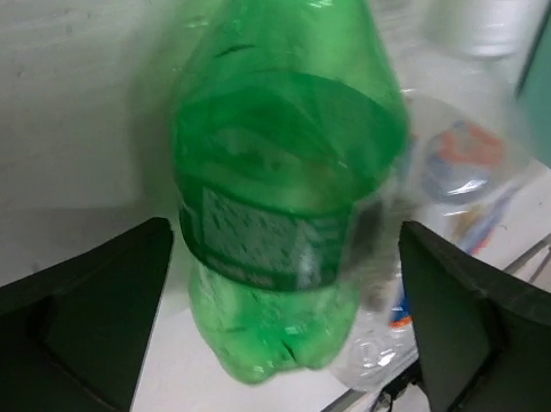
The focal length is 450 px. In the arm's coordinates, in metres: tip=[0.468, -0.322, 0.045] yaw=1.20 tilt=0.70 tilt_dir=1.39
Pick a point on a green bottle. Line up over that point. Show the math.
Green bottle: at (290, 122)
Spot straight below the gripper: (282, 229)
Error right in the image ~ -0.005 m
Error up in the image ~ 0.053 m
Image right, in the arm's axes = (cos(yaw), sin(yaw)) = (cos(1.20), sin(1.20)) = (0.362, 0.932)
Image up, in the arm's axes = (-sin(yaw), cos(yaw)) = (-0.932, 0.362)
Move = error right * image right + error up * image up = -0.005 * (0.362, 0.932) + 0.053 * (-0.932, 0.362) = (-0.051, 0.015) m
Target = tip + move = (0.468, -0.322) + (-0.051, 0.015) = (0.417, -0.307) m
Length of the move = sqrt((-0.051)**2 + 0.015**2) = 0.053 m
Lined up before the move (within 0.02 m)? 0.053 >= 0.02, so no
